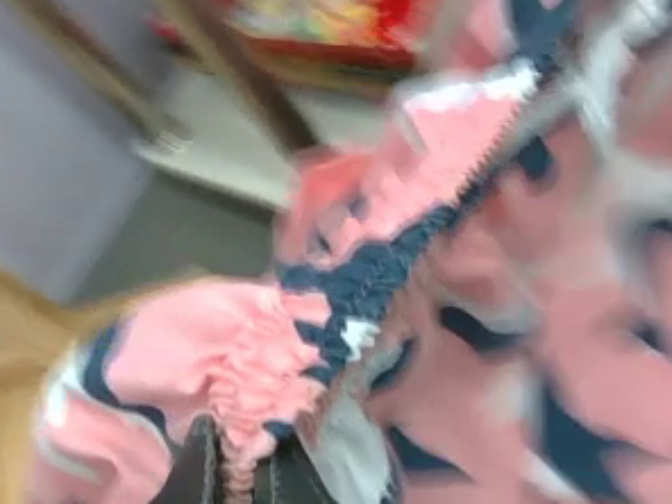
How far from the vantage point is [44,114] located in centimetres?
64.5

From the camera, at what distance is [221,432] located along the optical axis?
0.13 metres

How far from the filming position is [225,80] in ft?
1.46

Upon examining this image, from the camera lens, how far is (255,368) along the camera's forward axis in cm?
13.6

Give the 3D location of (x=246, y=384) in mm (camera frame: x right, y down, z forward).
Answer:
(-14, 20, 135)

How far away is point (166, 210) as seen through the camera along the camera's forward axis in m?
0.70

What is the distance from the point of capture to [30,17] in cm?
52.2

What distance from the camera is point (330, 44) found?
0.52 meters

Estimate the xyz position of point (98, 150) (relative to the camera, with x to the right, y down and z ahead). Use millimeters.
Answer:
(-185, -78, 692)

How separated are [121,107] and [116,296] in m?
0.16

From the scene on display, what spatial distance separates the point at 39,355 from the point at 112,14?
252mm

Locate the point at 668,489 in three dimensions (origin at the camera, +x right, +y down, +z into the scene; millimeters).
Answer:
(159, 114, 431)

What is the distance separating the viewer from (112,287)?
2.270 feet

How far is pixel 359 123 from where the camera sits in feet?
1.87
